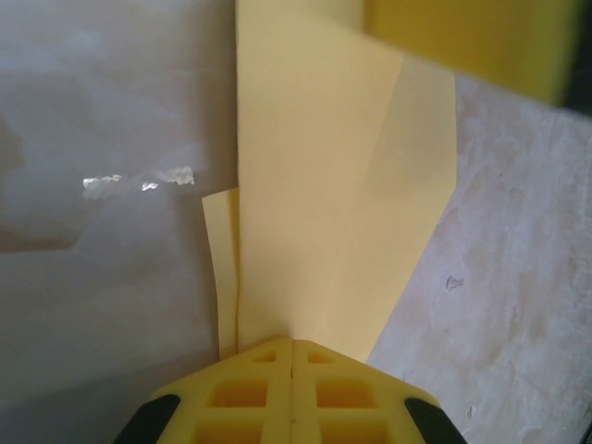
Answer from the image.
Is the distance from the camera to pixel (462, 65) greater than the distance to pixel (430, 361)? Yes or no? no
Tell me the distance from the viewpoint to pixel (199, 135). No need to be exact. 0.08 m
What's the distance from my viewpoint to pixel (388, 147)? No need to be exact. 0.11 m
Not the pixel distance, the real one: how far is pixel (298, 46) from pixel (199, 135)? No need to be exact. 0.03 m
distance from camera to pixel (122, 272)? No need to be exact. 0.07 m
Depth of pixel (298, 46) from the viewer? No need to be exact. 0.09 m
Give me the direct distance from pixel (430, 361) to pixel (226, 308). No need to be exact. 0.10 m
